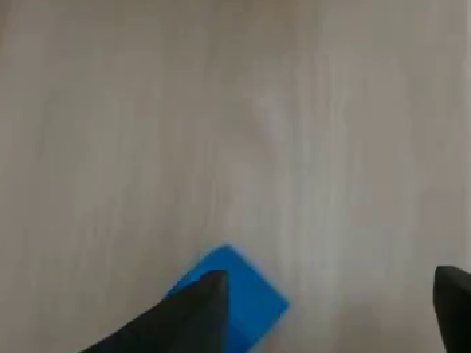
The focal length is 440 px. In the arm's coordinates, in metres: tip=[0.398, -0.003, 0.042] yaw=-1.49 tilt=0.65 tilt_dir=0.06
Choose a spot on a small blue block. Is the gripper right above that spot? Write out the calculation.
Small blue block: at (256, 304)
Spot straight below the gripper: (317, 305)
Offset right in the picture ≈ -0.021 m
Offset up in the picture ≈ 0.000 m
Picture right, in the arm's axes = (cos(yaw), sin(yaw)) = (cos(-1.49), sin(-1.49)) = (0.081, -0.997)
Picture up, in the arm's axes = (-sin(yaw), cos(yaw)) = (0.997, 0.081)
Move = offset right × picture right + offset up × picture up = -0.021 × (0.081, -0.997) + 0.000 × (0.997, 0.081) = (-0.002, 0.021) m
New position = tip + move = (0.398, -0.003) + (-0.002, 0.021) = (0.396, 0.018) m
Distance to move = √((-0.002)² + 0.021²) = 0.021 m
Lined up (within 0.02 m)? 0.021 ≥ 0.02, so no
